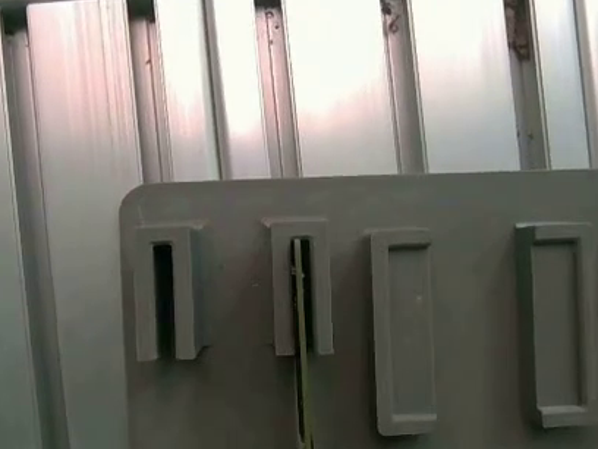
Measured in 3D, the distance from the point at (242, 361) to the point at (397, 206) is 6.5 centimeters.
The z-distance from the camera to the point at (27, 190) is 17.8 centimeters.
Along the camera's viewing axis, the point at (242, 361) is 17.1 centimeters out.
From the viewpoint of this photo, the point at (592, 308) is 16.9 centimeters away.
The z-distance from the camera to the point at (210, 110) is 18.3 centimeters.
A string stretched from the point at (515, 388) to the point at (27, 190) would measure 16.2 centimeters.
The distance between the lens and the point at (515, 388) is 17.6 centimeters.
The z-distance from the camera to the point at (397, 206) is 17.5 centimeters.
